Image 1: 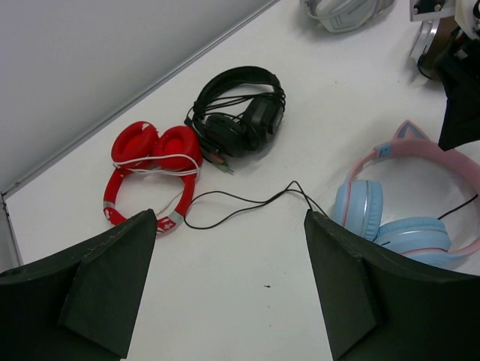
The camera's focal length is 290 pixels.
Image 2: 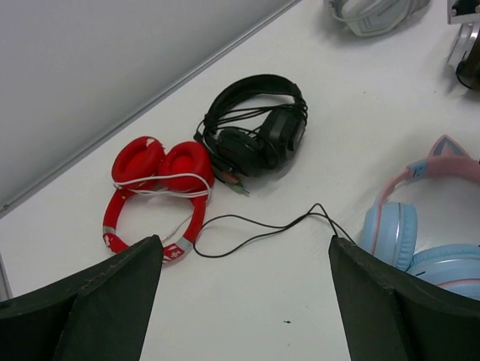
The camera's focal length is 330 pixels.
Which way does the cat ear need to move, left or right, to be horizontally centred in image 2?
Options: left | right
left
